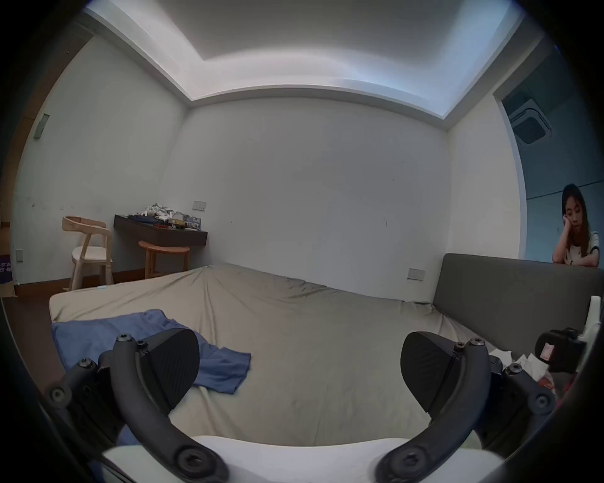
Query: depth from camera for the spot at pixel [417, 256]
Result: roughly 137.4 cm
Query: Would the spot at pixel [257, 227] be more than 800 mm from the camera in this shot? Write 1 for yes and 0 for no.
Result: 1
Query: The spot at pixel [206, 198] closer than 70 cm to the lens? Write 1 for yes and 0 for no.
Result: 0
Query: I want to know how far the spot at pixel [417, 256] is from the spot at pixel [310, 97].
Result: roughly 190.3 cm
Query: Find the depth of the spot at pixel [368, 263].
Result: roughly 143.4 cm
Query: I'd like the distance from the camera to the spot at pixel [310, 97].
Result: roughly 149.8 cm
